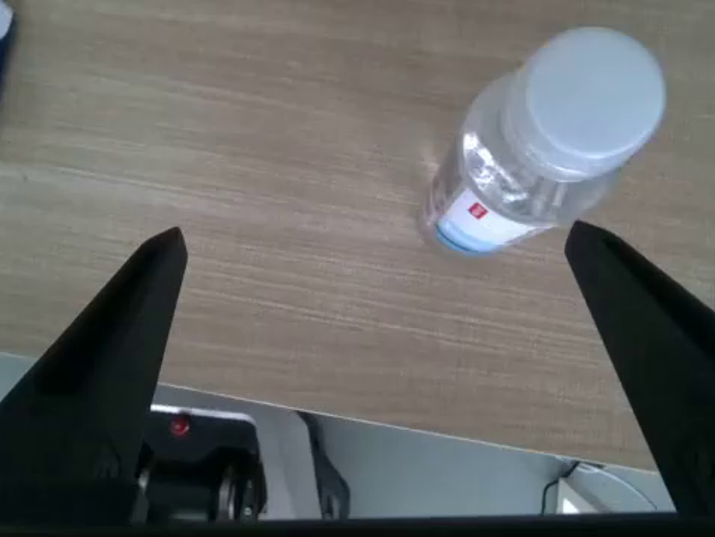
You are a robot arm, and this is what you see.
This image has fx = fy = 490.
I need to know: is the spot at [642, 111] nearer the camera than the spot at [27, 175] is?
Yes

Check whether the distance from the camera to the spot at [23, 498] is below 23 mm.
No

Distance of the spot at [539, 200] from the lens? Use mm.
181 mm

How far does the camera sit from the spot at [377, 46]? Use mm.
346 mm

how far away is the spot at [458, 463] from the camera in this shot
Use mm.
1047 mm

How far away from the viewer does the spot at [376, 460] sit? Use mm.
1044 mm

